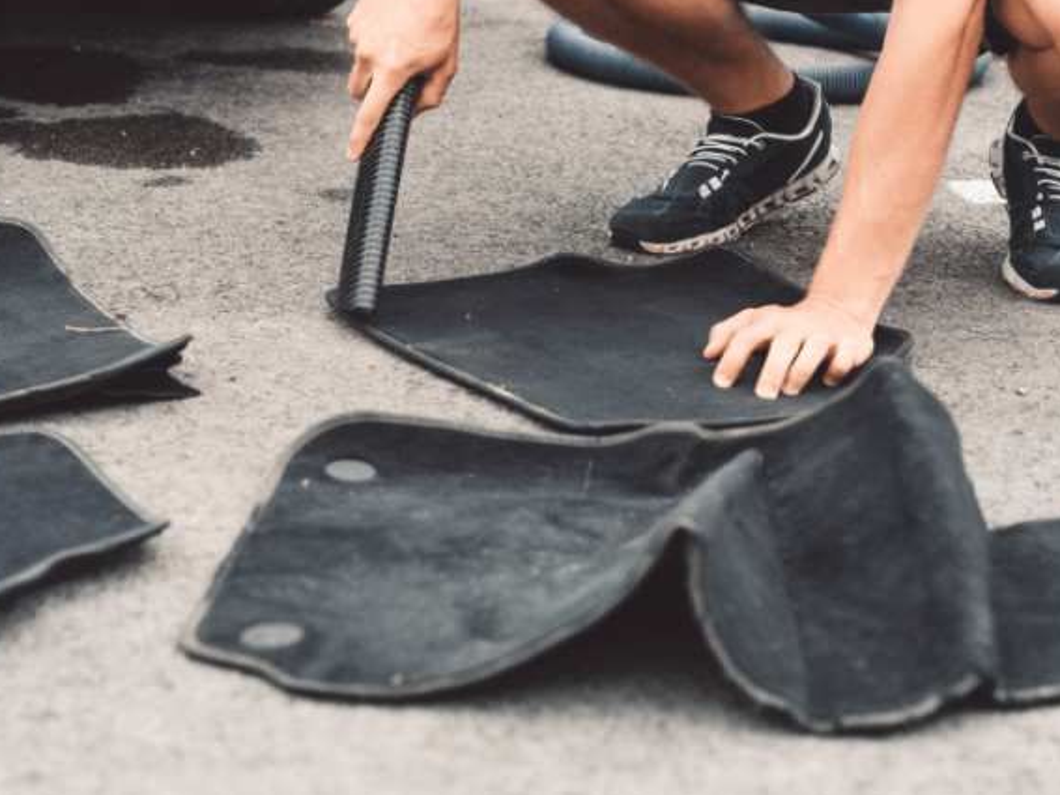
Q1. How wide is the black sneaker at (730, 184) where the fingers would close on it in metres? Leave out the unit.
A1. 0.11

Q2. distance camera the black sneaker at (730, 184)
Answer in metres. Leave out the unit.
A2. 2.52

